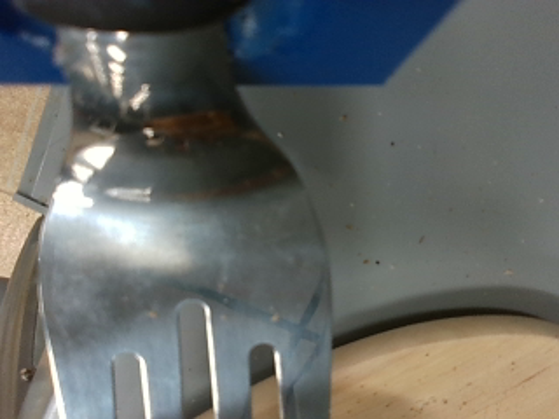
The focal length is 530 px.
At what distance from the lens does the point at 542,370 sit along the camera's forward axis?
14.5 centimetres

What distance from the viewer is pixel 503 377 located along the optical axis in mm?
144

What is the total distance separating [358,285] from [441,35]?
0.07 m

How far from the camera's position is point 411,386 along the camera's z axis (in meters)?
0.14

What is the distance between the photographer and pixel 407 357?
5.39 inches

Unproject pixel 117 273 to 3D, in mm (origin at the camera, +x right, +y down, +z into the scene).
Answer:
(-25, 10, 78)

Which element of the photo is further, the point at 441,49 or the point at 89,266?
the point at 441,49

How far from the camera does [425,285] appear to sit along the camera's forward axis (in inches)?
5.90

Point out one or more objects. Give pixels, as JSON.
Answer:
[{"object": "shiny metal fork", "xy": [184, 245]}]

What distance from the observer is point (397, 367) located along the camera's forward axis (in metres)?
0.14

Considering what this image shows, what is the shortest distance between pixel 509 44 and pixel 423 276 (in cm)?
6.3

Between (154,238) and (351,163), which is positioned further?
(351,163)

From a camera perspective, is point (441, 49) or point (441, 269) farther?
point (441, 269)

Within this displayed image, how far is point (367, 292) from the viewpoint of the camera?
14.8 centimetres

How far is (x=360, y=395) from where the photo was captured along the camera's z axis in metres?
0.14

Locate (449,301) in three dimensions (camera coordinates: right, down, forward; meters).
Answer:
(0.046, 0.027, 0.153)

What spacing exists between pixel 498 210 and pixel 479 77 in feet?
0.12

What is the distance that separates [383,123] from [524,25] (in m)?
0.04
